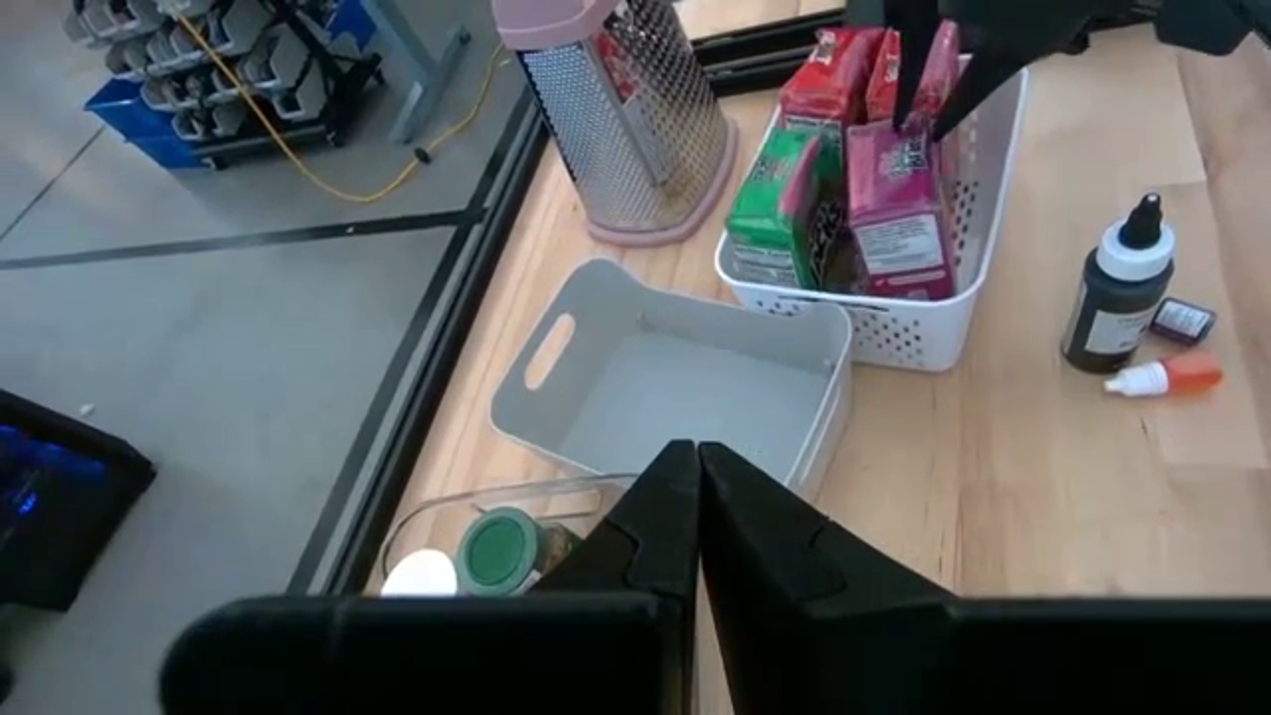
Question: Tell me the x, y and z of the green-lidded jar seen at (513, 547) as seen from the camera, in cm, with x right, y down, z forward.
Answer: [-6.1, 8.8, 30.7]

